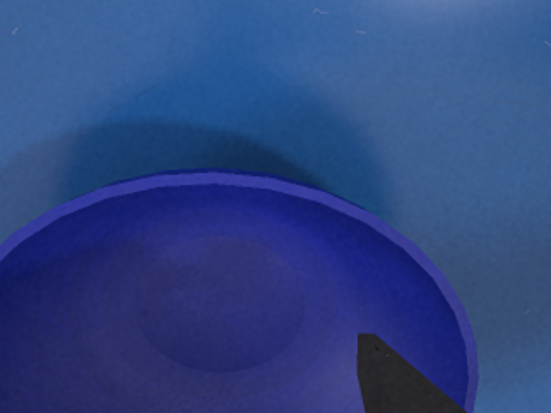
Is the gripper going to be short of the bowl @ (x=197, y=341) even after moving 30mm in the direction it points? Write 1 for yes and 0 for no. 1
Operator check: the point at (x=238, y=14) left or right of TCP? Right.
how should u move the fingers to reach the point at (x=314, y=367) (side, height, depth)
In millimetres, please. 46mm to the right, 58mm down and 55mm forward.
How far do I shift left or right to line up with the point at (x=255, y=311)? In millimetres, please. 23mm to the right.
